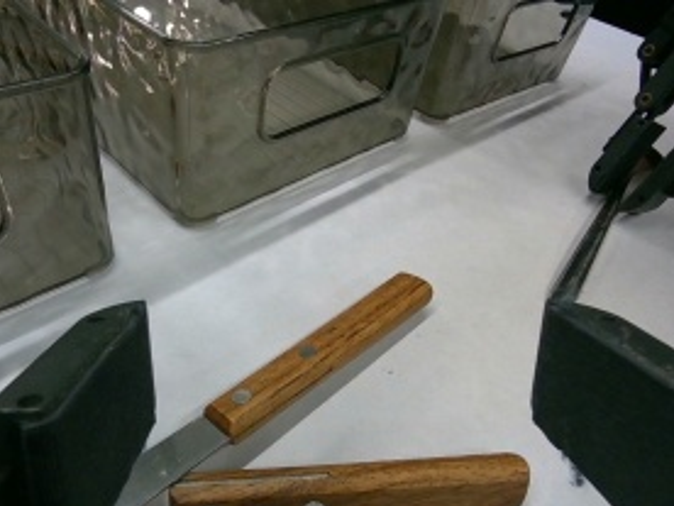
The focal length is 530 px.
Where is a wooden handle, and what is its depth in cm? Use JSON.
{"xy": [462, 485], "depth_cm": 14.3}
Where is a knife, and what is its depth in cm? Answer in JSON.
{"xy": [318, 355], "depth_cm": 16.8}
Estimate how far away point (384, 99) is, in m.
0.257
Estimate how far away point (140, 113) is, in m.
0.204
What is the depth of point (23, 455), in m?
0.063
